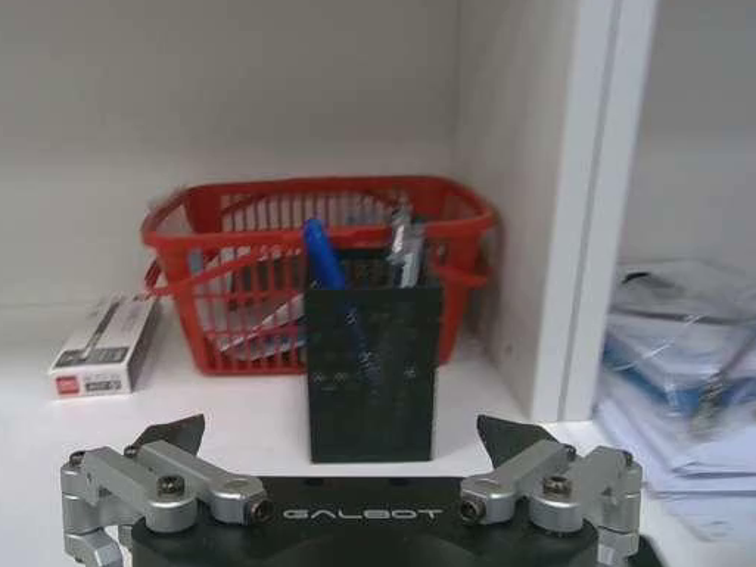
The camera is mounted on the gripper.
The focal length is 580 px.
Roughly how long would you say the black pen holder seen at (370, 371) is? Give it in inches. 5.0 inches
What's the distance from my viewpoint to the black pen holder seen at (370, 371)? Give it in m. 0.312 metres
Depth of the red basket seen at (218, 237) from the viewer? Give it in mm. 369 millimetres
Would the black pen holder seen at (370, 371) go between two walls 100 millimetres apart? yes
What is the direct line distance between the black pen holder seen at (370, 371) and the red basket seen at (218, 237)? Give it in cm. 13.3 centimetres
